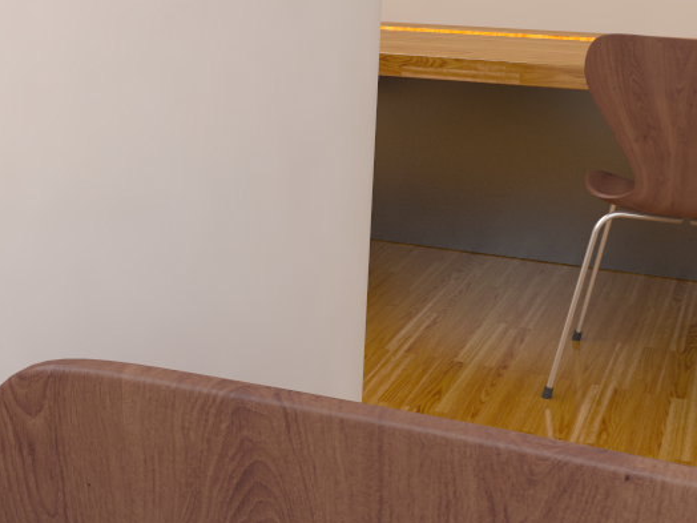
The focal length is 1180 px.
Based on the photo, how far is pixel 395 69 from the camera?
248 centimetres

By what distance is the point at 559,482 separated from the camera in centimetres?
43

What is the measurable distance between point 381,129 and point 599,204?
614 mm

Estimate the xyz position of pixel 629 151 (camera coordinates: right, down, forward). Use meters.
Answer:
(0.50, -0.20, 2.17)

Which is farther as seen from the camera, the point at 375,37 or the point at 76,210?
the point at 375,37

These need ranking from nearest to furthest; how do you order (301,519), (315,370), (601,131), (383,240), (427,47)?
(301,519)
(315,370)
(427,47)
(601,131)
(383,240)

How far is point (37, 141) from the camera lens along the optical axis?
2.01ft

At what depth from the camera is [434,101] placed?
322 cm

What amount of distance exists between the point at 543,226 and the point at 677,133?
1.09 m

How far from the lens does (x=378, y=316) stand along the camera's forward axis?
2.73 meters

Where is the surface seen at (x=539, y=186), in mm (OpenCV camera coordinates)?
(501, -198, 3184)

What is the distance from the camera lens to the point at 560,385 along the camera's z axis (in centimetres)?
237

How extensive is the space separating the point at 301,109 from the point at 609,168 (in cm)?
253

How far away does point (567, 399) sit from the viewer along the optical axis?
2.30 metres

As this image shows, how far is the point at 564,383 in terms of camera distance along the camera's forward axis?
2383 mm

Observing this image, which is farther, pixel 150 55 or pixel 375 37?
pixel 375 37

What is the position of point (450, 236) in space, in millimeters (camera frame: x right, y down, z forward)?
(277, -70, 3297)

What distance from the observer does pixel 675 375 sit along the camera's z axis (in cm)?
246

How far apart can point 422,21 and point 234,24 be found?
14.7 ft

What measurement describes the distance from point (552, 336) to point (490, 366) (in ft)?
0.86

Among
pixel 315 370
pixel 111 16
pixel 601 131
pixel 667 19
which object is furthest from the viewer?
pixel 667 19

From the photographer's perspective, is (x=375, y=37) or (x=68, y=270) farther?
(x=375, y=37)

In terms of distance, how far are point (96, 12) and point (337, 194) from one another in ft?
0.67
